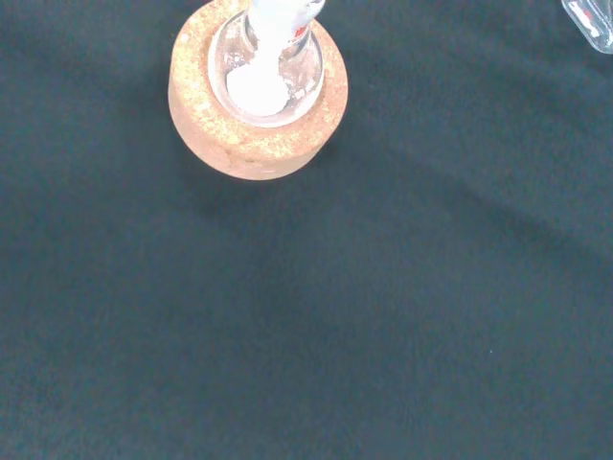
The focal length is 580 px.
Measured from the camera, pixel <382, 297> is two hundred seventy-nine millimetres away.
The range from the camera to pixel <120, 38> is two hundred seventy millimetres.
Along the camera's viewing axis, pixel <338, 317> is two hundred seventy millimetres out.
